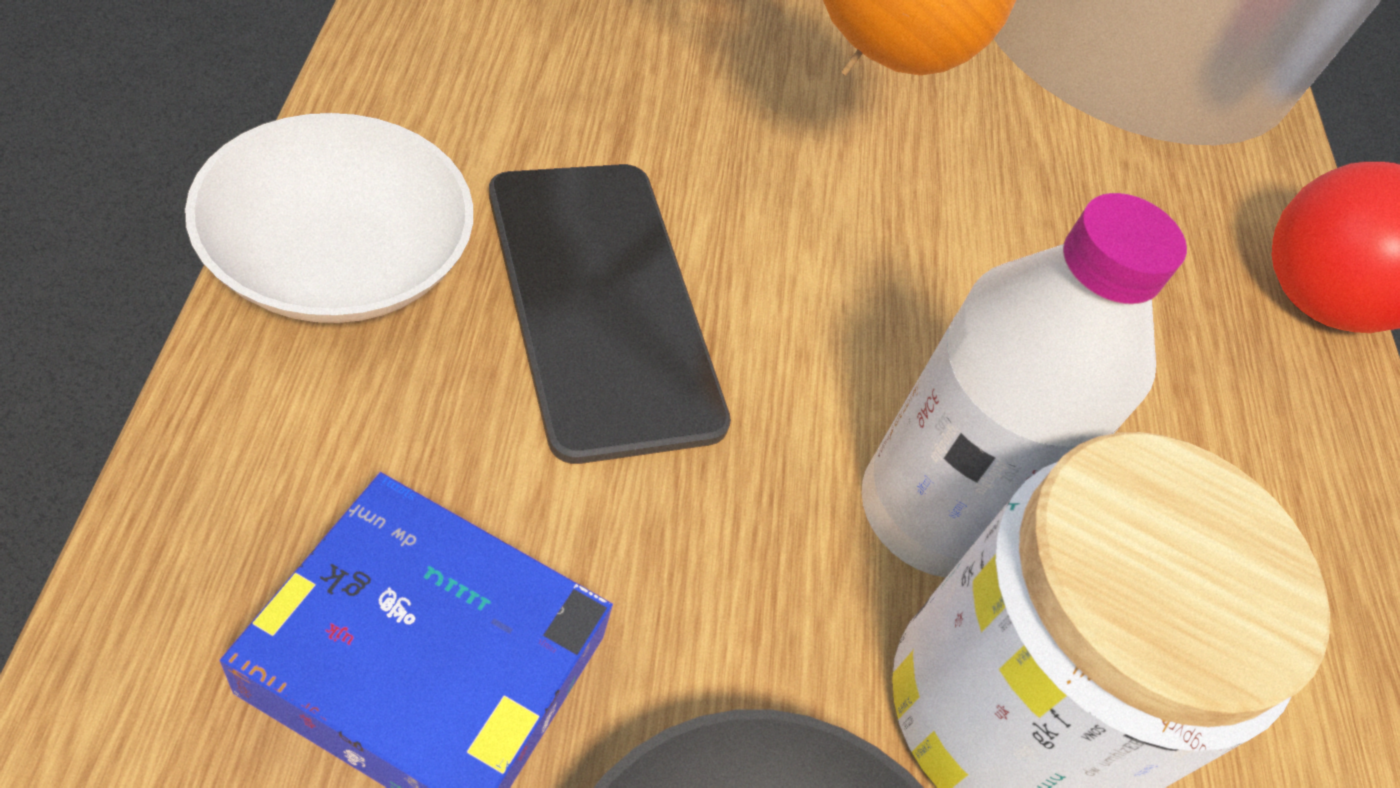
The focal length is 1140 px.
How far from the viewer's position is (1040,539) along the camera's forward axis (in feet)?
0.975

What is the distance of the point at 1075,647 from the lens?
0.288 m

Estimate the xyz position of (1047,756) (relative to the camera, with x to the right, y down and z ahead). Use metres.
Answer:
(0.097, 0.101, 0.316)

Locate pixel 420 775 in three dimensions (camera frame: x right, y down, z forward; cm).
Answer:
(-7.8, 10.6, 31.6)

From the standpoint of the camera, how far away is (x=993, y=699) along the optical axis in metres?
0.320

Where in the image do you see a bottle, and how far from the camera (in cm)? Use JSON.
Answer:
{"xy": [1023, 380], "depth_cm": 33.2}

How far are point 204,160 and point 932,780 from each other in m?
1.164

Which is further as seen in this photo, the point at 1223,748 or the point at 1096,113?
the point at 1096,113

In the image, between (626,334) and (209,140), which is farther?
(209,140)

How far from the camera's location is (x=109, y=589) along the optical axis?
0.359 m

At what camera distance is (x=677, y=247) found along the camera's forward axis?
488 millimetres

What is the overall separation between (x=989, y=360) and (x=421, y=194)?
9.57 inches

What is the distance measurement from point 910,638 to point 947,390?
8.4 centimetres

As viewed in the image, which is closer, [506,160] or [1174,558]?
[1174,558]

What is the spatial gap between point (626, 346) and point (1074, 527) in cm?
19.8

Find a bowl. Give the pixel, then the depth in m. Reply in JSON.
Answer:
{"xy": [329, 216], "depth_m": 0.457}

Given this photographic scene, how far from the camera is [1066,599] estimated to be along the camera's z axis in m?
0.287

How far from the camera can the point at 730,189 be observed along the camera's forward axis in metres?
0.514

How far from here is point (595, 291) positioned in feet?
1.492
